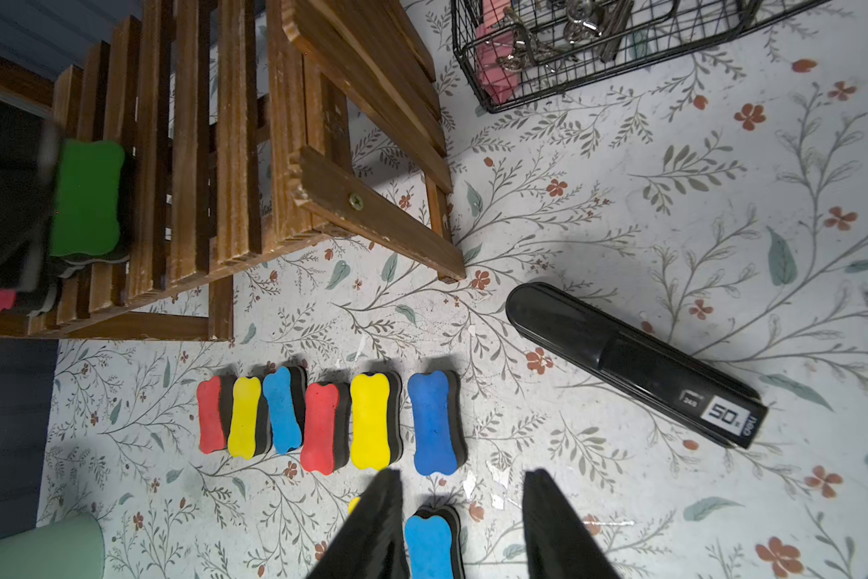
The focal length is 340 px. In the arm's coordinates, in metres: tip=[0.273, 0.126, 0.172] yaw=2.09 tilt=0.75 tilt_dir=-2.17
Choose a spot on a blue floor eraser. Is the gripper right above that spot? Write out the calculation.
Blue floor eraser: at (431, 551)
Where the gripper would land: (552, 413)
Offset right in the image ≈ -0.087 m
Offset up in the image ≈ -0.092 m
Image right, in the arm's axes = (cos(yaw), sin(yaw)) = (cos(2.09), sin(2.09)) = (-0.496, 0.868)
Image up, in the arm's axes = (-sin(yaw), cos(yaw)) = (-0.868, -0.496)
Move = offset right × image right + offset up × image up = -0.087 × (-0.496, 0.868) + (-0.092) × (-0.868, -0.496) = (0.123, -0.030) m
New position = tip + move = (0.273, 0.126) + (0.123, -0.030) = (0.396, 0.096) m
Distance to move = √(0.123² + (-0.030)²) = 0.127 m
Lined up (within 0.02 m)? 0.127 ≥ 0.02, so no
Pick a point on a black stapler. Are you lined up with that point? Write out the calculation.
Black stapler: at (634, 364)
Where the gripper would land: (552, 413)
Offset right in the image ≈ 0.053 m
Offset up in the image ≈ 0.032 m
Image right, in the arm's axes = (cos(yaw), sin(yaw)) = (cos(2.09), sin(2.09)) = (-0.496, 0.868)
Image up, in the arm's axes = (-sin(yaw), cos(yaw)) = (-0.868, -0.496)
Move = offset right × image right + offset up × image up = 0.053 × (-0.496, 0.868) + 0.032 × (-0.868, -0.496) = (-0.054, 0.030) m
New position = tip + move = (0.273, 0.126) + (-0.054, 0.030) = (0.219, 0.156) m
Distance to move = √((-0.054)² + 0.030²) = 0.062 m
Lined up (within 0.02 m)? 0.062 ≥ 0.02, so no
